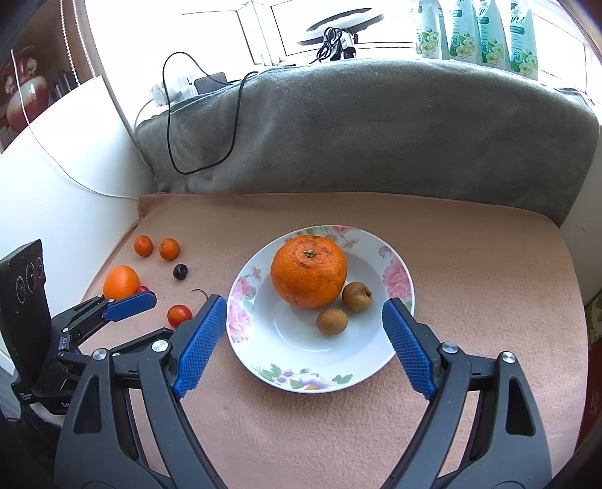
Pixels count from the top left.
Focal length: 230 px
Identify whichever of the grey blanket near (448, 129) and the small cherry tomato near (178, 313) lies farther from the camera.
The small cherry tomato, by depth.

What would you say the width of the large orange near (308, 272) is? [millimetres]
Probably around 69 mm.

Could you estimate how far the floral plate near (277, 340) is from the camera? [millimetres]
The depth is 208 mm.

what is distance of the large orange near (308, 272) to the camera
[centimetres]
The depth is 19.6 cm.

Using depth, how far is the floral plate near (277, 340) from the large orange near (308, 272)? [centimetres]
Approximately 7.7 cm.

